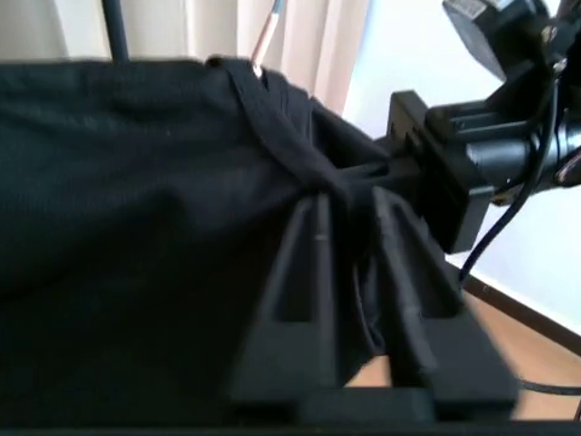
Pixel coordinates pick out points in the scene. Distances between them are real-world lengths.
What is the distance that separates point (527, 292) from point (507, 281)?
7.6 centimetres

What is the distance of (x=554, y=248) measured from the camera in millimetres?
1231

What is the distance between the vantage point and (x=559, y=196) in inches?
44.45

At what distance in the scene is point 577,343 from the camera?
132.1cm

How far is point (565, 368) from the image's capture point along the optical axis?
50.78 inches

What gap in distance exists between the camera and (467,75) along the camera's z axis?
1132mm

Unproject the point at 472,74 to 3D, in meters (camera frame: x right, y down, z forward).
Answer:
(0.541, -0.426, 1.120)

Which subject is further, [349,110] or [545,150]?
[349,110]

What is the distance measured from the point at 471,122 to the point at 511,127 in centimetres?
2.2

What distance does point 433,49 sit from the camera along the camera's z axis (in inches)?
45.42

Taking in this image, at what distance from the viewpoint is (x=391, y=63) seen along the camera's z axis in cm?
125.7

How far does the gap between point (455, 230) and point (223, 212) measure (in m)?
0.105

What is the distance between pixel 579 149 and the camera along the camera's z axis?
20.5 centimetres

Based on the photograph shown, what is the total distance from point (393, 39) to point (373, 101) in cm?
21.9

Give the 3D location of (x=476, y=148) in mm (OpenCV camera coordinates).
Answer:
(93, -35, 189)

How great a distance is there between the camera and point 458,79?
1.153 metres

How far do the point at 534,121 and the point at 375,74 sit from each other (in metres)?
1.210

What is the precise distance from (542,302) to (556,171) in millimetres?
1425

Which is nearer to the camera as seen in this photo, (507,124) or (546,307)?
(507,124)

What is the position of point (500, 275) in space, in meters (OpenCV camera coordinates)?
(0.786, 0.215, 1.405)
